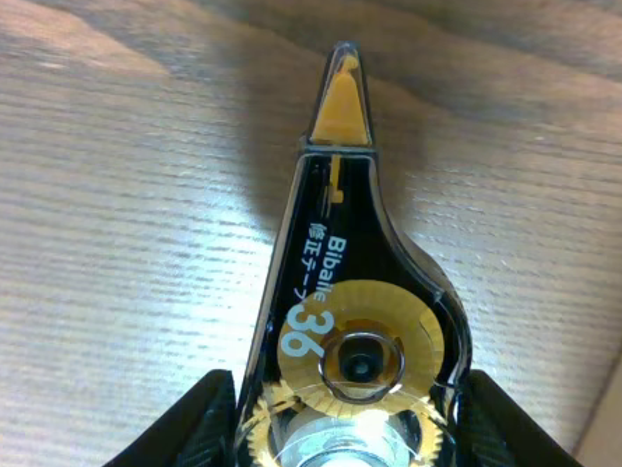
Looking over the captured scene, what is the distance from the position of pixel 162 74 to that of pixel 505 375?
14.1 centimetres

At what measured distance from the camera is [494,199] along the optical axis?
0.130 meters

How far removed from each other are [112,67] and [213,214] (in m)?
0.047

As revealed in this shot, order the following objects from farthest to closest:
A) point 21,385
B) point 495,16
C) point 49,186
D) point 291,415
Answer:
point 21,385
point 49,186
point 495,16
point 291,415

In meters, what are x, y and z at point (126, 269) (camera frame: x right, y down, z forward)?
(-0.057, 0.011, 0.145)

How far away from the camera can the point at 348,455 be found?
8.5 centimetres

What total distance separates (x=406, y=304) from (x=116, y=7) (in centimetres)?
10.6

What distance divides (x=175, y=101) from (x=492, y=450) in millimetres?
112

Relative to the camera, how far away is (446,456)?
0.278 feet

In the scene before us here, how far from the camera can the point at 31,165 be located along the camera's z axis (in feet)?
0.445

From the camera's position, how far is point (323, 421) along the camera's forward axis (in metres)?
0.086

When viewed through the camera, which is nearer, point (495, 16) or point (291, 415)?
point (291, 415)

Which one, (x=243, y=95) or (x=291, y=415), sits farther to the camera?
(x=243, y=95)

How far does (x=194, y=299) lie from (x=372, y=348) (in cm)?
8.2

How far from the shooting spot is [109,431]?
16.6 centimetres

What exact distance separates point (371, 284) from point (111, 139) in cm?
9.3

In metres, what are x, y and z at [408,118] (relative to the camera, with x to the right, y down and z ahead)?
(0.027, -0.032, 0.124)

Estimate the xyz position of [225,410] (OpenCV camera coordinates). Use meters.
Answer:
(-0.016, 0.034, 0.088)

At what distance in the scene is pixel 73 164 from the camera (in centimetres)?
13.5

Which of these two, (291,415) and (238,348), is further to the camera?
(238,348)

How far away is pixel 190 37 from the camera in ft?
0.399

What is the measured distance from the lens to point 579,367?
0.146m

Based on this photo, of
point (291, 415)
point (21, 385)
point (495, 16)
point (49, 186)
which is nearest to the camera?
point (291, 415)
